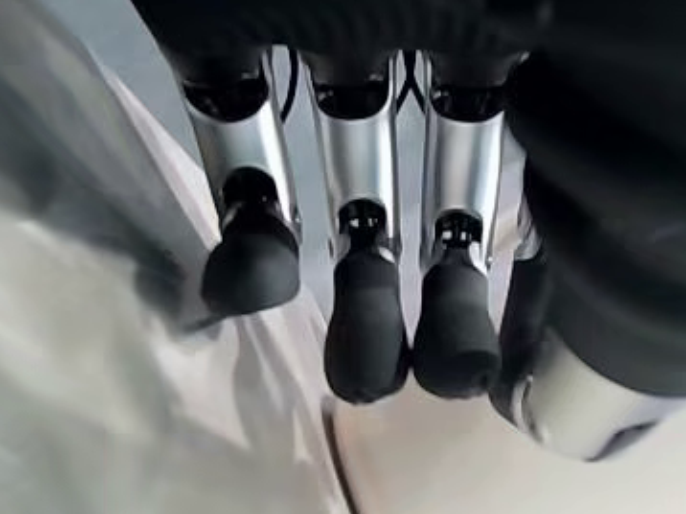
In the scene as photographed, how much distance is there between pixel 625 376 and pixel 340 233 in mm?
88

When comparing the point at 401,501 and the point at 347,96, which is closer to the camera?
the point at 347,96

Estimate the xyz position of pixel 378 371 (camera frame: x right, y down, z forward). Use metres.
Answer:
(0.008, 0.025, 0.132)

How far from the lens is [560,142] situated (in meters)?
0.066

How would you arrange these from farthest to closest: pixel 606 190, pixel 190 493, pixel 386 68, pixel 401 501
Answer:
1. pixel 401 501
2. pixel 386 68
3. pixel 190 493
4. pixel 606 190

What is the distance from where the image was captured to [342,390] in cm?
13.0

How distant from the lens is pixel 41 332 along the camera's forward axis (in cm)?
8.9

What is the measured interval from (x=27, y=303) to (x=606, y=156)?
0.255ft

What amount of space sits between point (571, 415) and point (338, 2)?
7.6 centimetres

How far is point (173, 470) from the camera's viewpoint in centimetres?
10.4

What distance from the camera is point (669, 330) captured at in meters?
0.071

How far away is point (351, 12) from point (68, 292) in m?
0.061

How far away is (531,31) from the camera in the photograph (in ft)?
0.203

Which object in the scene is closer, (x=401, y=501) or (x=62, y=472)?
(x=62, y=472)

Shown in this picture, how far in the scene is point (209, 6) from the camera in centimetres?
8.6

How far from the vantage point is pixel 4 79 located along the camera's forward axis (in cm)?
12.1

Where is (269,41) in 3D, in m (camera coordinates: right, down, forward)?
(-0.010, -0.030, 0.091)

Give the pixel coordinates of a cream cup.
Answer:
(660, 491)
